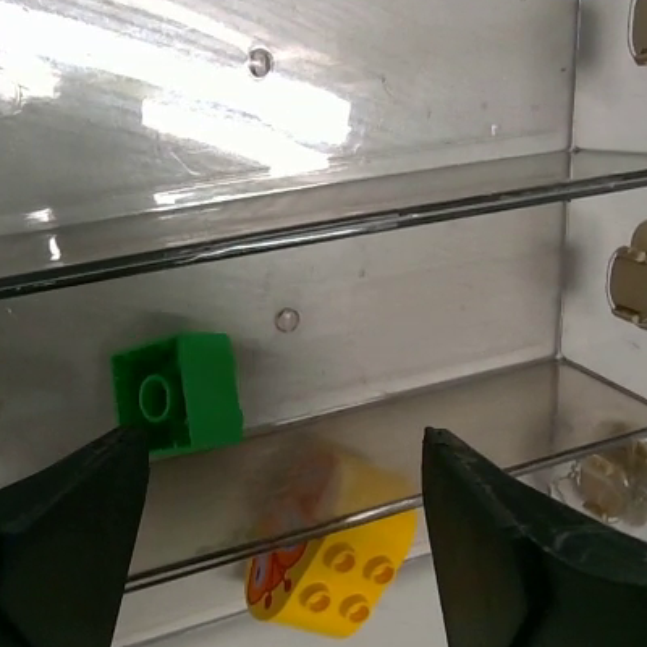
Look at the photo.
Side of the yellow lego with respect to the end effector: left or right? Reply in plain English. I'd say right.
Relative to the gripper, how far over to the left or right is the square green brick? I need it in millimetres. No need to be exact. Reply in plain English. From here, 30 mm to the left.
